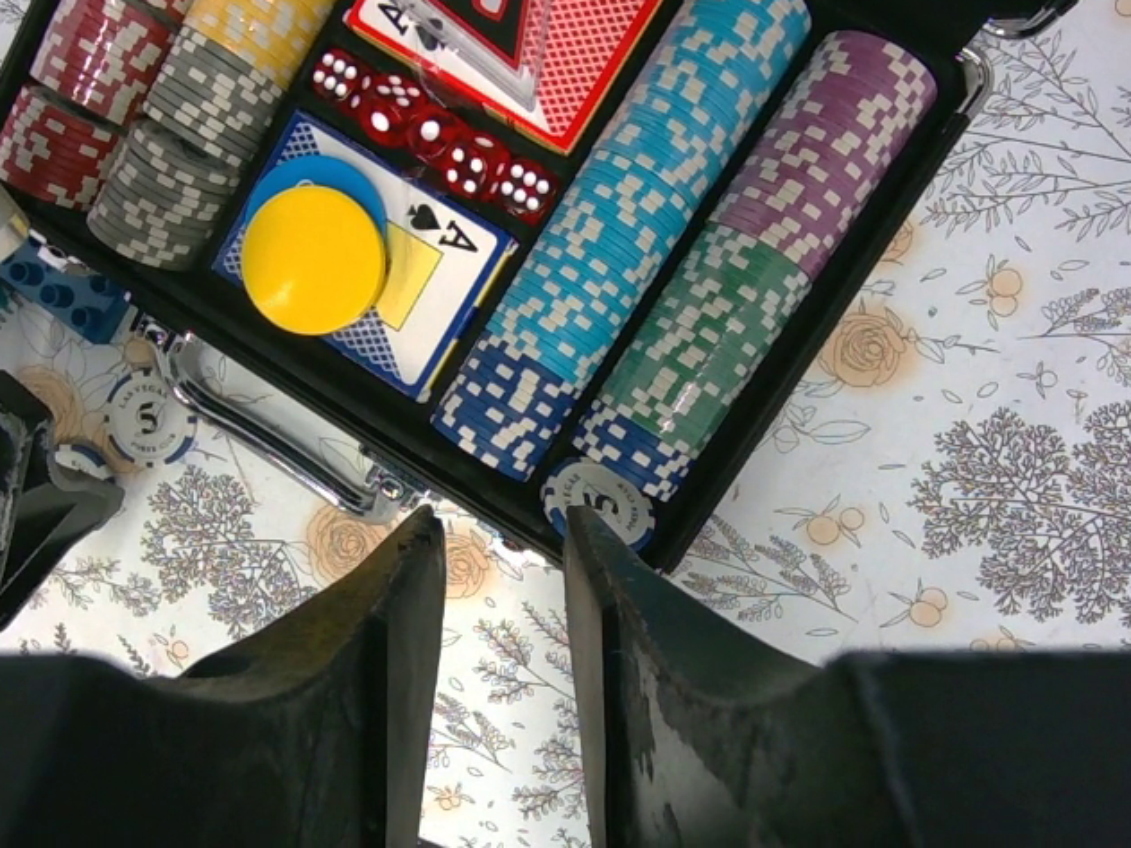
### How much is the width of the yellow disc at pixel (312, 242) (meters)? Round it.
I'd estimate 0.05 m.

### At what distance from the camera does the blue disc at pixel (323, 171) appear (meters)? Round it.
Looks like 0.26 m.

